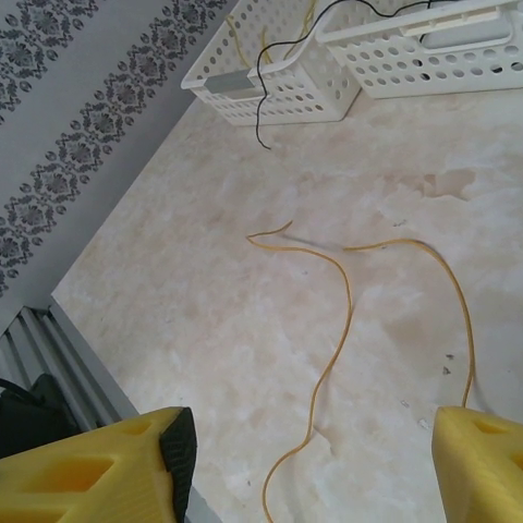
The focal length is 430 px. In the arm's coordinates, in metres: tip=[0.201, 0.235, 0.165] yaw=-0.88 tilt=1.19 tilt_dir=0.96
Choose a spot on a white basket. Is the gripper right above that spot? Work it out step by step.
White basket: at (481, 44)
Spot straight below the gripper: (499, 513)
Offset right in the picture ≈ 0.075 m (as if seen from straight overhead; perspective puts the point's pixel left of the landing spot)
Offset up in the picture ≈ 0.263 m
Picture right, in the arm's axes = (cos(yaw), sin(yaw)) = (cos(-0.88), sin(-0.88)) = (0.637, -0.771)
Picture up, in the arm's axes = (-sin(yaw), cos(yaw)) = (0.771, 0.637)
Move = offset right · picture right + offset up · picture up = 0.075 · (0.637, -0.771) + 0.263 · (0.771, 0.637) = (0.251, 0.110) m
Target = tip + move = (0.201, 0.235) + (0.251, 0.110) = (0.452, 0.345) m
Length of the move = √(0.251² + 0.110²) = 0.274 m
Lined up (within 0.02 m)? 0.274 ≥ 0.02, so no
